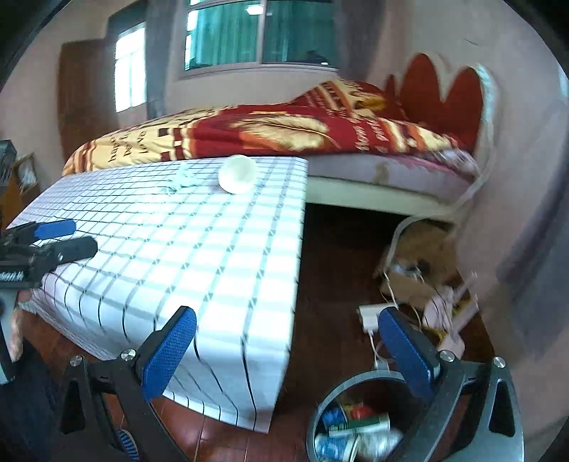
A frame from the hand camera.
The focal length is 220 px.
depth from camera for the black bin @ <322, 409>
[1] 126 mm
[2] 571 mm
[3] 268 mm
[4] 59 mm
[3]
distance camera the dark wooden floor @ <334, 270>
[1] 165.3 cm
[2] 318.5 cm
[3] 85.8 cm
[3]
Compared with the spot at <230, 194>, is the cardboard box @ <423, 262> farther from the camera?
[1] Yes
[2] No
[1]
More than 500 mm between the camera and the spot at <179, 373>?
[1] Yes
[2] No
[2]
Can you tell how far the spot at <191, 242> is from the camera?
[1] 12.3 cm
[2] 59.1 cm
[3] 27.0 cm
[3]
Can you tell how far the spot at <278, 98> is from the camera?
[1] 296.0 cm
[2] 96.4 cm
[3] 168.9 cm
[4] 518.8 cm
[3]
